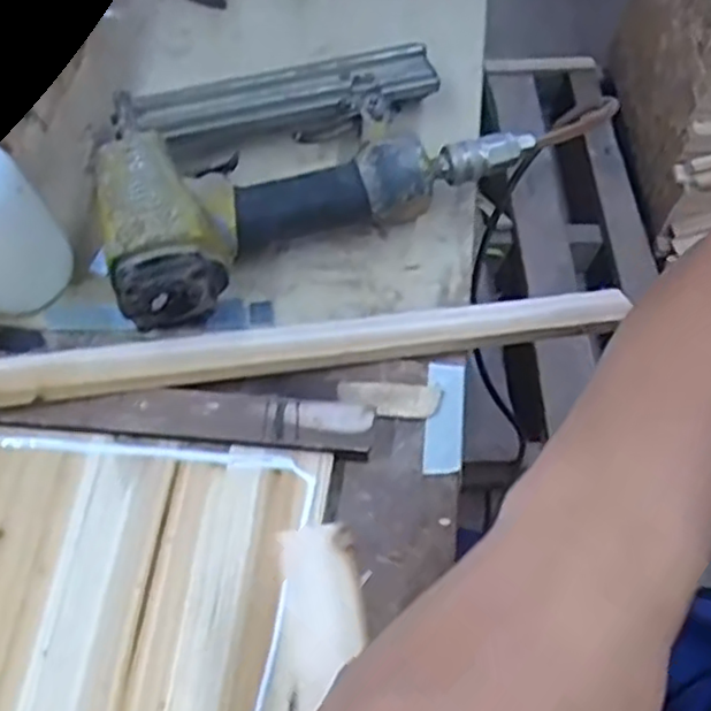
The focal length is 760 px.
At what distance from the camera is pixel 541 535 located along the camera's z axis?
22.4 cm

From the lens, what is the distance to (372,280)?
46.3 cm

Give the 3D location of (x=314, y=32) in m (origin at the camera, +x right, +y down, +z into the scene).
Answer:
(-0.031, -0.243, 0.574)

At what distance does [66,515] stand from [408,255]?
0.801 ft

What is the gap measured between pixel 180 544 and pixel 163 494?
0.089 ft

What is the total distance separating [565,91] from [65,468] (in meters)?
1.25

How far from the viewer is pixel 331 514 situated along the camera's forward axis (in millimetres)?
384

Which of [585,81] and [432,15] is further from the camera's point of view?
[585,81]

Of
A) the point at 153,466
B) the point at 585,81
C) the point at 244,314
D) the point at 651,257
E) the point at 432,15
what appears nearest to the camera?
the point at 153,466

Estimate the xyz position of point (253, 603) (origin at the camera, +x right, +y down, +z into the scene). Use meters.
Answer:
(-0.048, 0.117, 0.361)

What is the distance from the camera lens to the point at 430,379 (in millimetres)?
418

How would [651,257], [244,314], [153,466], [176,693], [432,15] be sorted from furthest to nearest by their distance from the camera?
[651,257]
[432,15]
[244,314]
[153,466]
[176,693]

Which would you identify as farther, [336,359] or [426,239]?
[426,239]

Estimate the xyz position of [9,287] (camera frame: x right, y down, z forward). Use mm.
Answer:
(-196, -39, 431)

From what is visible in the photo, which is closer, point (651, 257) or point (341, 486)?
point (341, 486)

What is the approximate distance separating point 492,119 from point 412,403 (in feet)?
3.58

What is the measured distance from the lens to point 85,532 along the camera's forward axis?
14.64 inches

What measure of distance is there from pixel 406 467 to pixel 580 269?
912 mm

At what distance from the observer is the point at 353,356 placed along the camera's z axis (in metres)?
0.42

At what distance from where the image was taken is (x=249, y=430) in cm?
39.0

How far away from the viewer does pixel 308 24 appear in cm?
57.7

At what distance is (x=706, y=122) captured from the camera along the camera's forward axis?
1.08m

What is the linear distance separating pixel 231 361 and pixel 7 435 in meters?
0.12
